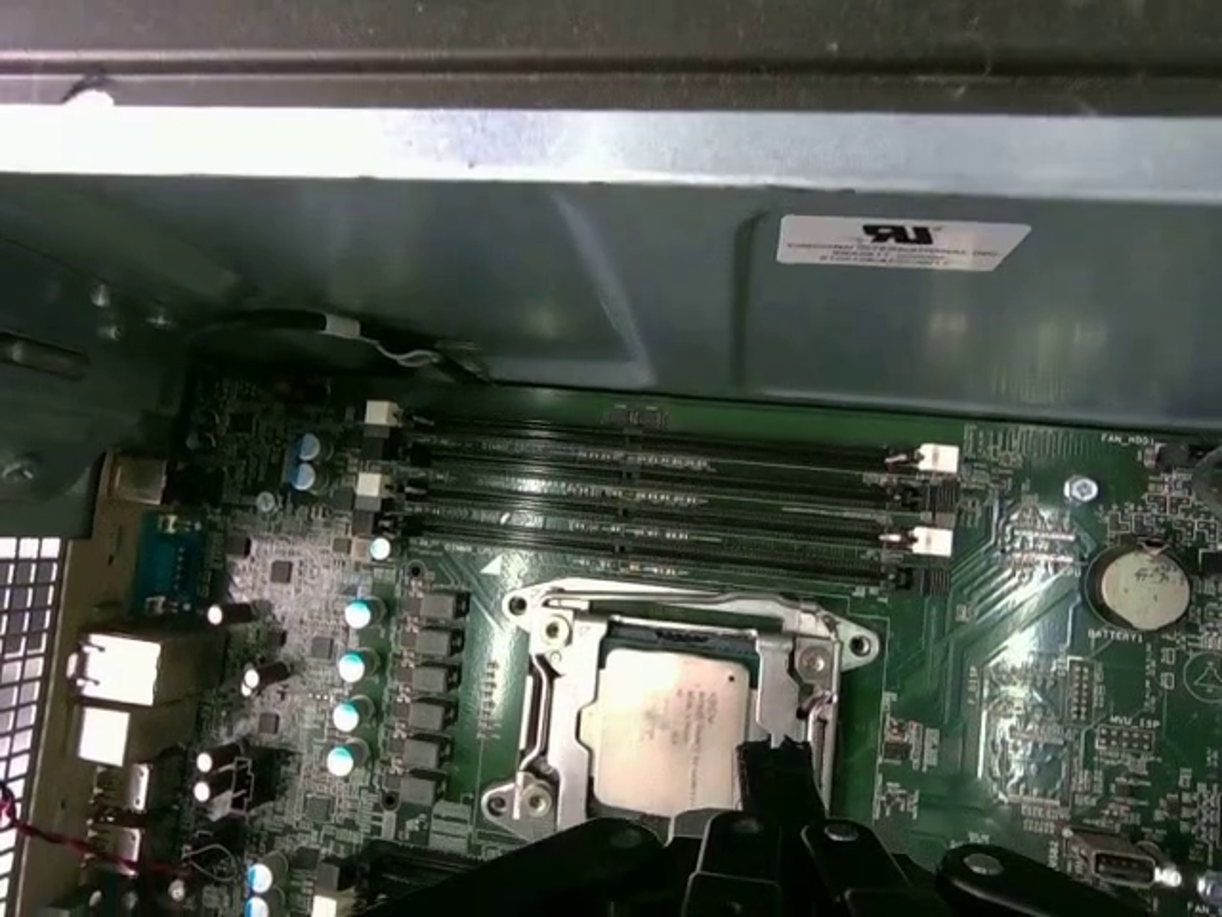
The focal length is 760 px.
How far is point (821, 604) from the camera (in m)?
0.203
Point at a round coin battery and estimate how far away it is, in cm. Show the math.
Position in the image: (1140, 587)
Endpoints: (1105, 620), (1172, 554)
Span in the image = sqrt((1172 - 1105)**2 + (620 - 554)**2) = 94 px
True span ~ 2.3 cm
Depth = focal length * true span / span in the image = 760 * 2.3 / 94 = 18.6 cm
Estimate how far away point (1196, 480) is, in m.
0.178
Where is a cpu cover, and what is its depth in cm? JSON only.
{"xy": [577, 660], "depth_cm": 20.6}
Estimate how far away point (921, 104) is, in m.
0.062
